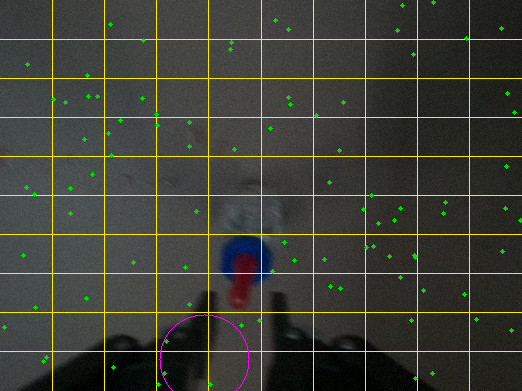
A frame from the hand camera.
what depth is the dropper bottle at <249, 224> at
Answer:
approximately 23.3cm
